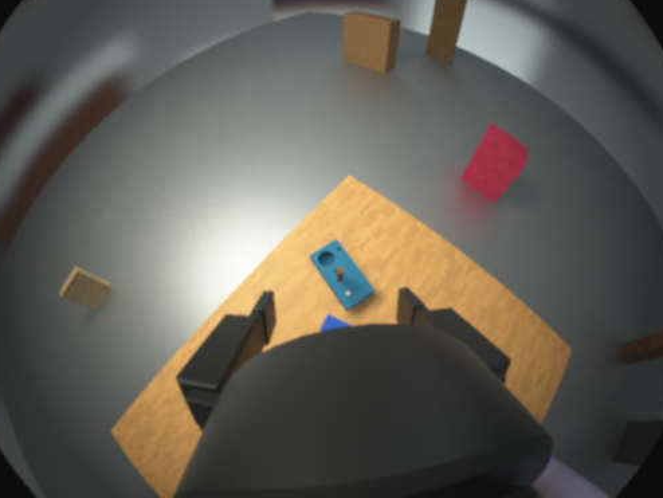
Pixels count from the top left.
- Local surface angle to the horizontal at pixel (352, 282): 0°
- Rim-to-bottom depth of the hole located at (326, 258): 0.021 meters
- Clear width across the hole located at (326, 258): 0.034 meters
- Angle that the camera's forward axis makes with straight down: 23°
